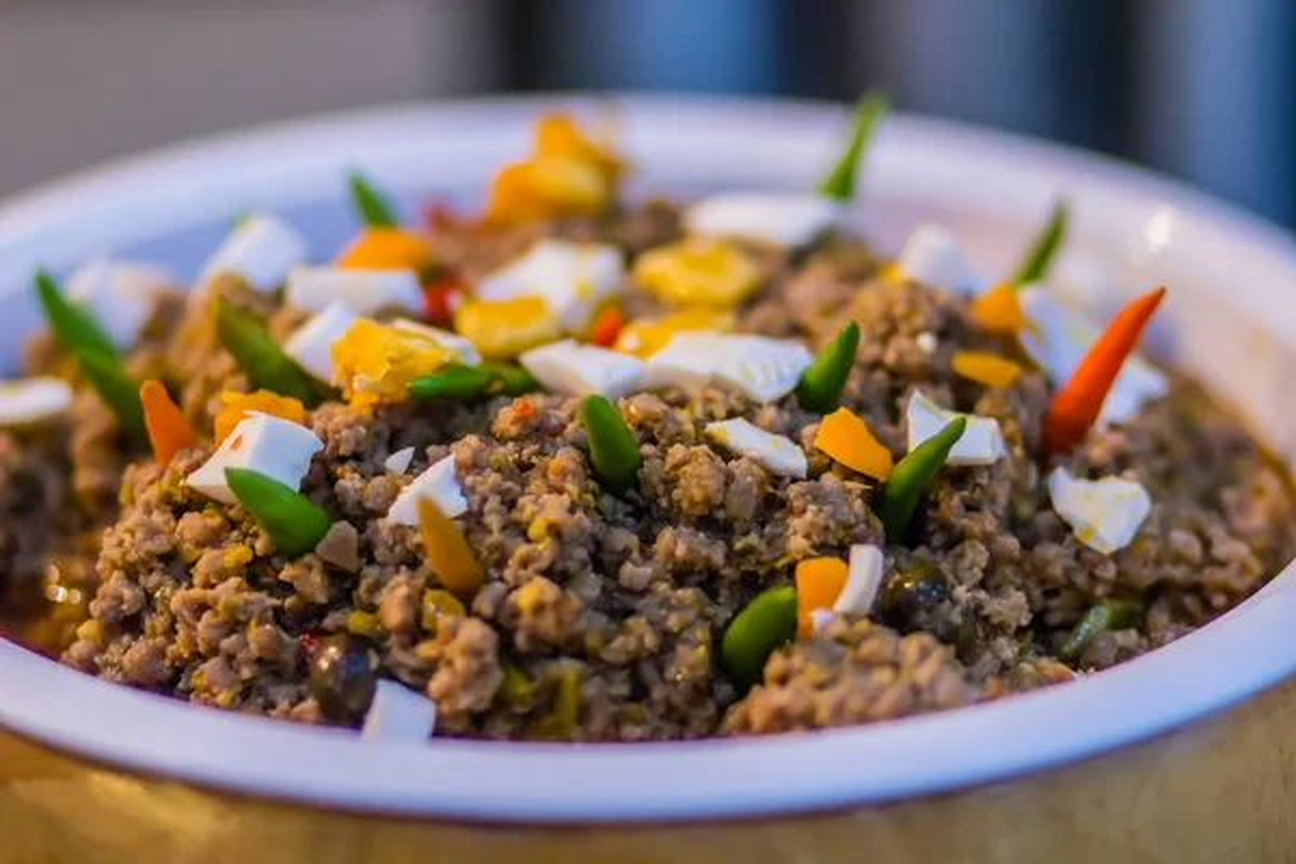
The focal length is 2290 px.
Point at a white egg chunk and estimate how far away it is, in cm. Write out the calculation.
Position in the image: (729, 363)
Edge pixels: (649, 363), (808, 363)
Apparent span = 808 − 649 = 159 px
True span ≈ 2.3 cm
Depth = focal length × true span / apparent span = 2290 × 2.3 / 159 = 33.1 cm
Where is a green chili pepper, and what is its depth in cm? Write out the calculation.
Position in the image: (914, 478)
Edge pixels: (886, 538), (957, 417)
Apparent span = √((957 − 886)² + (538 − 417)²) = 140 px
True span ≈ 1.9 cm
Depth = focal length × true span / apparent span = 2290 × 1.9 / 140 = 31.1 cm
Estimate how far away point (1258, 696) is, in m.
0.29
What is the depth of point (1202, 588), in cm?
34.0
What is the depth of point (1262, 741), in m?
0.29
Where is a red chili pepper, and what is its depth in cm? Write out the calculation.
Position in the image: (1096, 376)
Edge pixels: (1046, 450), (1158, 288)
Apparent span = √((1158 − 1046)² + (450 − 288)²) = 197 px
True span ≈ 3.0 cm
Depth = focal length × true span / apparent span = 2290 × 3.0 / 197 = 34.9 cm
